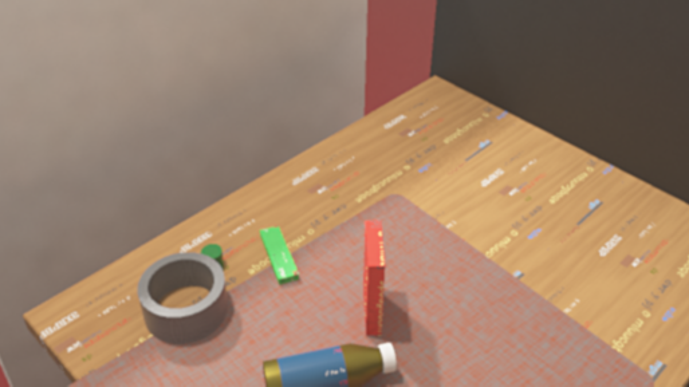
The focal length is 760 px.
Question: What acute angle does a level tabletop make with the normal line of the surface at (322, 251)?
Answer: 90 degrees

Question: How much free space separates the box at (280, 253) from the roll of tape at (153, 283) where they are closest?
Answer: 2.6 inches

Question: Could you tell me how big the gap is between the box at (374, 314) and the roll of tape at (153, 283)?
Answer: 6.4 inches

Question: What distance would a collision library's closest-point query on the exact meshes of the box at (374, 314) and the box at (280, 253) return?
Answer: 3.2 inches

